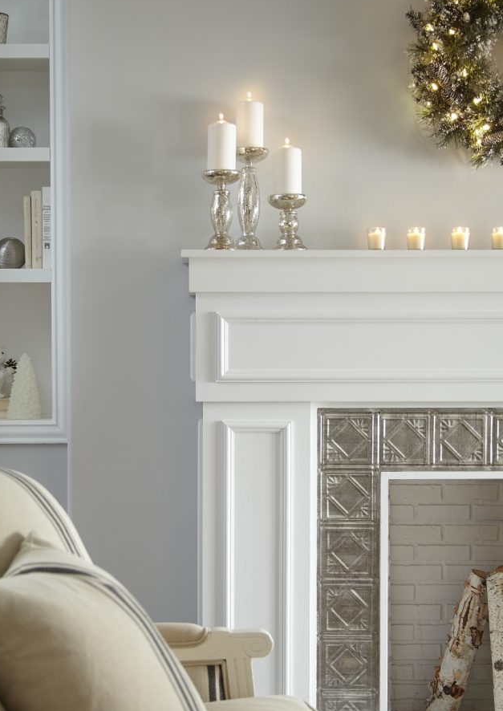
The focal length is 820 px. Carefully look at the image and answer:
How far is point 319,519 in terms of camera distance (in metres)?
2.28

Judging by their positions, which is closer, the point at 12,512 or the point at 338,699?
the point at 12,512

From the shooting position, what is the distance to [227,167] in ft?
7.50

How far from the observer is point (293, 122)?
250cm

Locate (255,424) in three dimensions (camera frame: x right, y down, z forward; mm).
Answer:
(11, 188, 2232)

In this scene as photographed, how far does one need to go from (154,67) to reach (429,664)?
2037 millimetres

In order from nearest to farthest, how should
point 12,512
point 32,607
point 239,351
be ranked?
point 32,607 < point 12,512 < point 239,351

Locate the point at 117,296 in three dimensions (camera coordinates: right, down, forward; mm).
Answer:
(-407, -179, 2498)

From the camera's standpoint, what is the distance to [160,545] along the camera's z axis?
98.5 inches

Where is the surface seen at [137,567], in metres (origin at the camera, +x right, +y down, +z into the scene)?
(-0.34, 0.64, 2.50)

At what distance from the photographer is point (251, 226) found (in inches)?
93.8

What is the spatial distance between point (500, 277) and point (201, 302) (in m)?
0.80

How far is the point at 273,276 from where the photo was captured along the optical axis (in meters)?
2.21

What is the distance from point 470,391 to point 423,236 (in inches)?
18.7

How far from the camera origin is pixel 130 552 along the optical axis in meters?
2.50

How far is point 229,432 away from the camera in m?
2.23

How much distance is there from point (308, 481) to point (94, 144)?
1192 millimetres

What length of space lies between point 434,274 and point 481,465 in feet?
1.79

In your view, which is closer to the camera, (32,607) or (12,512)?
(32,607)

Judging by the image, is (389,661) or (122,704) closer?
(122,704)

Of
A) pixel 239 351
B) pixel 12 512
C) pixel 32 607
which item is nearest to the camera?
pixel 32 607

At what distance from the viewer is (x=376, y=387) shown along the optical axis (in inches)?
88.0

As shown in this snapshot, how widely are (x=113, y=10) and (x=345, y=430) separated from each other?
144 centimetres
